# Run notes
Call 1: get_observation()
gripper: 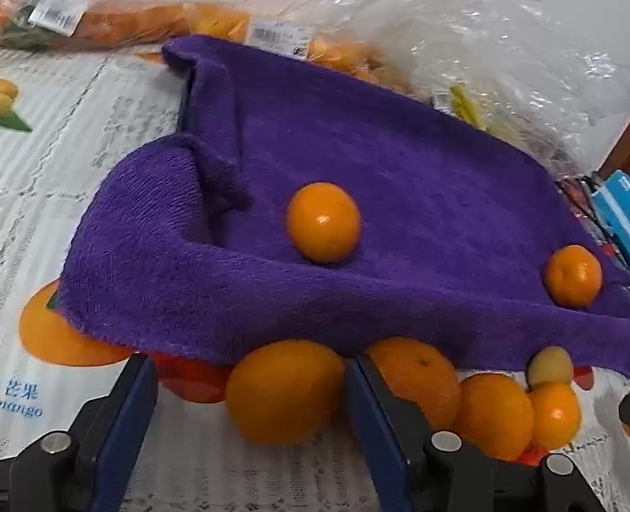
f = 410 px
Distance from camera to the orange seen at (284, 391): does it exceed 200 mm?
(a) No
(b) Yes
a
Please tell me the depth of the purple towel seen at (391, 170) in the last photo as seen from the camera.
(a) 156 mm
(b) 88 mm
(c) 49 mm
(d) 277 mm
d
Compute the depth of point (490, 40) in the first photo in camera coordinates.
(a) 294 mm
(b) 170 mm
a
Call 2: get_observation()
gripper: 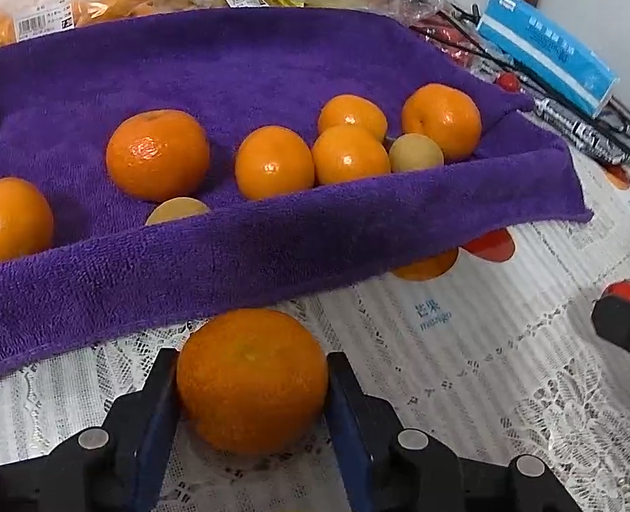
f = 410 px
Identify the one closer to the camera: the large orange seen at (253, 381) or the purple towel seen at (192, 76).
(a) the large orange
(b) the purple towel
a
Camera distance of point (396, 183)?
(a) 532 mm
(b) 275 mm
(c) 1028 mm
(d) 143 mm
d
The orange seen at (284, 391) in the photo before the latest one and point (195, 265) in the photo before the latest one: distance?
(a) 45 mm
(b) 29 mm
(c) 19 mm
a
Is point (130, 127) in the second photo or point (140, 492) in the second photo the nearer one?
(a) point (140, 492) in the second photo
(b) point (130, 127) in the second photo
a
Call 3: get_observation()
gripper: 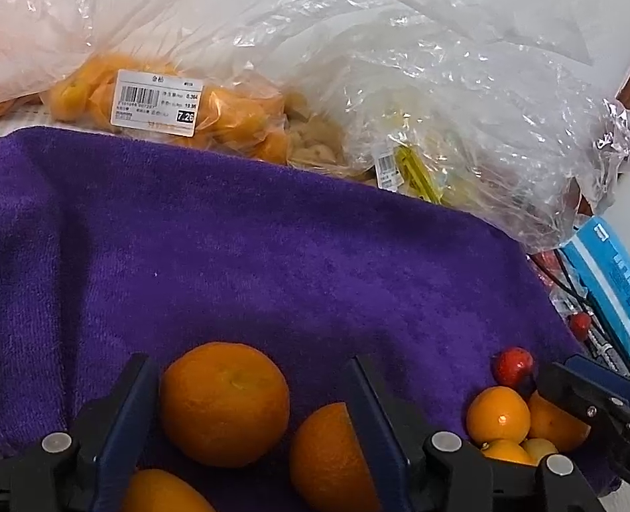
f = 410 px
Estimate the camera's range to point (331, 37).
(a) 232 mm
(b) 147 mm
a
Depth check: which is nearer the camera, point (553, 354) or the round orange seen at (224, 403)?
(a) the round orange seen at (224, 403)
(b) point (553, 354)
a
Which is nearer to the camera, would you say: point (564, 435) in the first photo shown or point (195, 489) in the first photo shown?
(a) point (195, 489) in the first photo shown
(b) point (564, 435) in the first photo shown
a
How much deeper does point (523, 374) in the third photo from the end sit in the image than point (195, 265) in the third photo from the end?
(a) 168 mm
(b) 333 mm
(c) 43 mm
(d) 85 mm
d
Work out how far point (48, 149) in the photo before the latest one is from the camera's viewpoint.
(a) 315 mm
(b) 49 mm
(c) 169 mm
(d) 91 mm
c
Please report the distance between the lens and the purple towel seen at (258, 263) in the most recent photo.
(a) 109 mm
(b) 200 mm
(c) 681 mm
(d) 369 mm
b
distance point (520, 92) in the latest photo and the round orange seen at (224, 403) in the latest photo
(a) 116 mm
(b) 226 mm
b
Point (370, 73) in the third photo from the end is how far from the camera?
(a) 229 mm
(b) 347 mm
b
